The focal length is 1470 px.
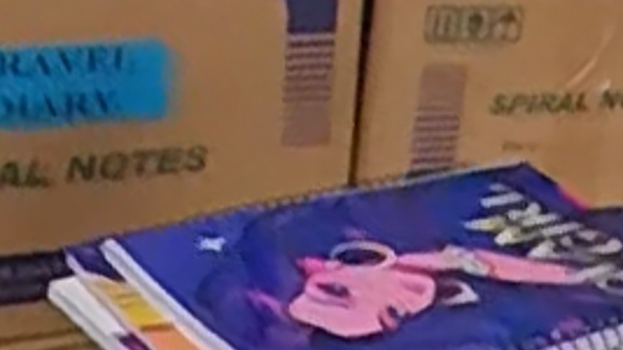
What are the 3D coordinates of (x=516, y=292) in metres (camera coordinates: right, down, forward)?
(0.077, 0.044, 0.548)

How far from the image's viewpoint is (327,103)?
1034 mm

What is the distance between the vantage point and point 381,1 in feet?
3.347

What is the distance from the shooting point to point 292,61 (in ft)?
3.326

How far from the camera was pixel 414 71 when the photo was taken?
1.042 metres

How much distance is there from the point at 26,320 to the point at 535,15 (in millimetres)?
416

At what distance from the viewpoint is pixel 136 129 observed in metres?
0.976

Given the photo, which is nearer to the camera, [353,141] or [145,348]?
[145,348]

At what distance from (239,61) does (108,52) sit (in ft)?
0.292

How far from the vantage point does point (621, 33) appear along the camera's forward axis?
3.648ft

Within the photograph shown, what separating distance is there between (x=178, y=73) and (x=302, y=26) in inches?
3.71

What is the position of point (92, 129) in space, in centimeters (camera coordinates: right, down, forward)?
(-14.0, -2.9, 96.2)

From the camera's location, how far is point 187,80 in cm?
97.8

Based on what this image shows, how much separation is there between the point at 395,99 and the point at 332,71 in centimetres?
5.6

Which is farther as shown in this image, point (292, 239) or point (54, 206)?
point (54, 206)

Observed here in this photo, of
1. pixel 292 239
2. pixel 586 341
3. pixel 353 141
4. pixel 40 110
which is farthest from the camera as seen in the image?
pixel 353 141

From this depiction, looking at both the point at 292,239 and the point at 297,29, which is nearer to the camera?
the point at 292,239

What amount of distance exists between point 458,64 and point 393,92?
52 mm

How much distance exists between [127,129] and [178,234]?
1.355ft

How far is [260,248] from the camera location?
1.880 ft

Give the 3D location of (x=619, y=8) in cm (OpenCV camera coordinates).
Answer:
(23.4, -12.7, 110.4)

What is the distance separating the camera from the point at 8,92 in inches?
36.81

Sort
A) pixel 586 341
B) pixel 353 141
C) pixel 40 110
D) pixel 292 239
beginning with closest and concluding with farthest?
pixel 586 341, pixel 292 239, pixel 40 110, pixel 353 141
